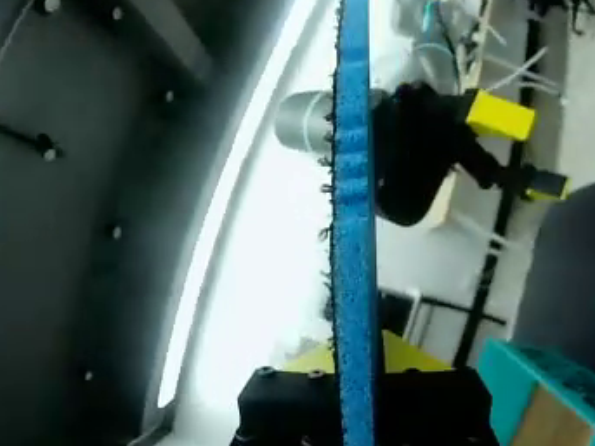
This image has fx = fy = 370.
Between the point at (219, 129) and the point at (476, 59), the one that comes first in depth is the point at (476, 59).
From the lens, the point at (529, 144) is about 2.82 m away.
Seen from the camera, the point at (281, 249) lies at a depth of 3.27 m.
The photo places the point at (496, 311) at a depth of 2.66 m.
